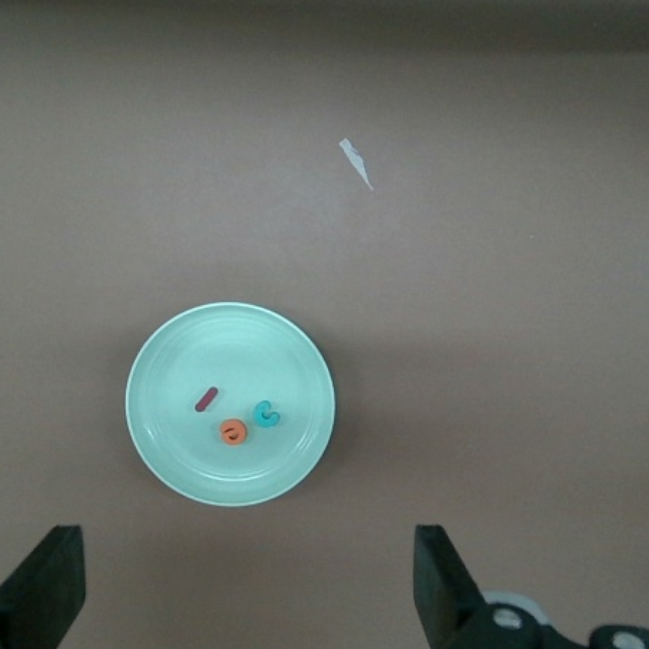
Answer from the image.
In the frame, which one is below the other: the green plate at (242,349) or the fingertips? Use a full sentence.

In the frame, the fingertips are below the green plate at (242,349).

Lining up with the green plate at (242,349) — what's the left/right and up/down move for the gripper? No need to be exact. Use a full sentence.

Before approaching the green plate at (242,349), the arm must first move 0.03 m left and 0.01 m up.

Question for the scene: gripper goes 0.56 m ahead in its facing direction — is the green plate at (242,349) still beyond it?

no

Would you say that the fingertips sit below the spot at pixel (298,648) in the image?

No.

